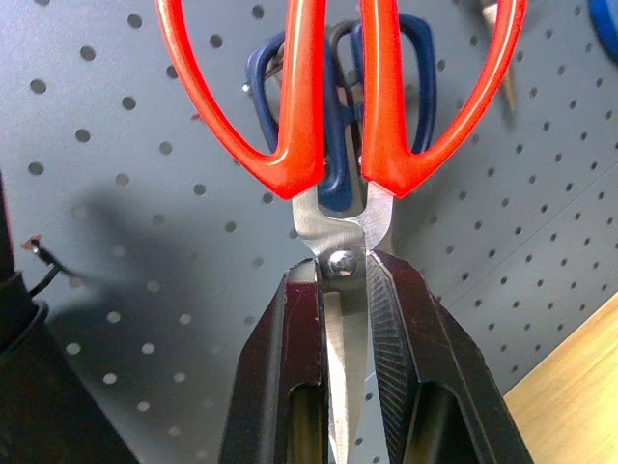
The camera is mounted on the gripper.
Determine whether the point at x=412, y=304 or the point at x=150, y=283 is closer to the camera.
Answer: The point at x=412, y=304.
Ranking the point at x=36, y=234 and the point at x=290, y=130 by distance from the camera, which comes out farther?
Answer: The point at x=36, y=234.
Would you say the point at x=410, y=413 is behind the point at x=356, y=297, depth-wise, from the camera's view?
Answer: No.
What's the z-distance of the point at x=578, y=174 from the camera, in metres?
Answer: 0.27 metres.
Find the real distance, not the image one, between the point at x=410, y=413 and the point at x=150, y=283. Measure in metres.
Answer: 0.16 metres.
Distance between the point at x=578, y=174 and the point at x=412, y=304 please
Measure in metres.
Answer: 0.27 metres.
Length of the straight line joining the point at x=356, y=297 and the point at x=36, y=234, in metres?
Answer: 0.16 metres.
